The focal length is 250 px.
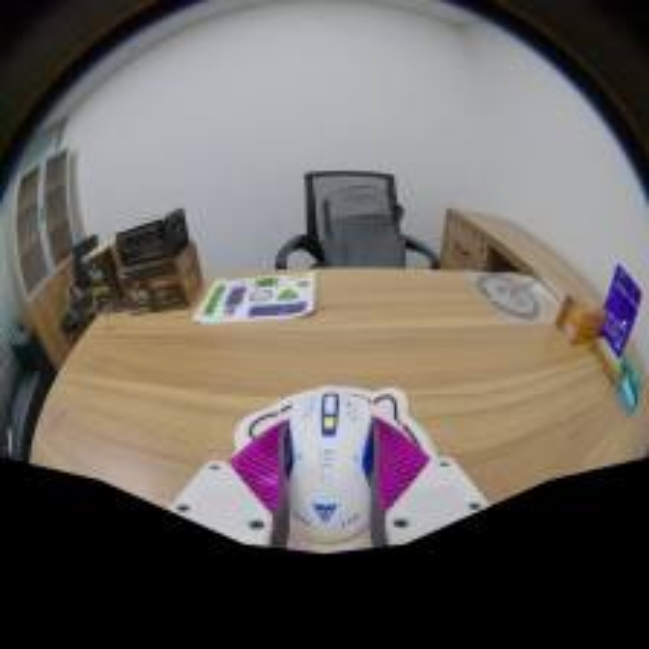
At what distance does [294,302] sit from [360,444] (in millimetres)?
299

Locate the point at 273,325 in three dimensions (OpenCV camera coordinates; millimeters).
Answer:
(-72, 3, 352)

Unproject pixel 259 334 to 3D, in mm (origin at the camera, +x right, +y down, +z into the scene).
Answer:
(-90, 15, 338)

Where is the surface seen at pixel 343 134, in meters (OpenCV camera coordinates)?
(0.108, -1.117, 1.186)

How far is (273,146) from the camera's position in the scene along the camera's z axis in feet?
4.025

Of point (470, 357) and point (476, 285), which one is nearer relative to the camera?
point (470, 357)

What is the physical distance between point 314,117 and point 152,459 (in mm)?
1652

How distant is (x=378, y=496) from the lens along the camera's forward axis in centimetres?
7.3

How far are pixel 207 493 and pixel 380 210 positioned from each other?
113.5 cm

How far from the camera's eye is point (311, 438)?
0.119 meters

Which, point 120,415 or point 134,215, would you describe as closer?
point 120,415

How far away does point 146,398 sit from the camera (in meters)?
0.244

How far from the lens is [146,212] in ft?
4.584

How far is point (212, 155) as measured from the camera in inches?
48.15

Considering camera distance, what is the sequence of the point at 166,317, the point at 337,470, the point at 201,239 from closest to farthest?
the point at 337,470 → the point at 166,317 → the point at 201,239

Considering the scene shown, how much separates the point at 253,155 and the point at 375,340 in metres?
1.490

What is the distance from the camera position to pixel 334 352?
310 mm

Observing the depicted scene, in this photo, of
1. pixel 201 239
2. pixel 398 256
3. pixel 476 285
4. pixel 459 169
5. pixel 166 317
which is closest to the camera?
pixel 166 317

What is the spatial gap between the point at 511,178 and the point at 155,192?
8.444 feet

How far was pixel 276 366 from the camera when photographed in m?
0.292

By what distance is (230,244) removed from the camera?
1.595 meters

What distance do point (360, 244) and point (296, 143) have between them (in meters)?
0.850

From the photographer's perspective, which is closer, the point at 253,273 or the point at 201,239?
the point at 253,273
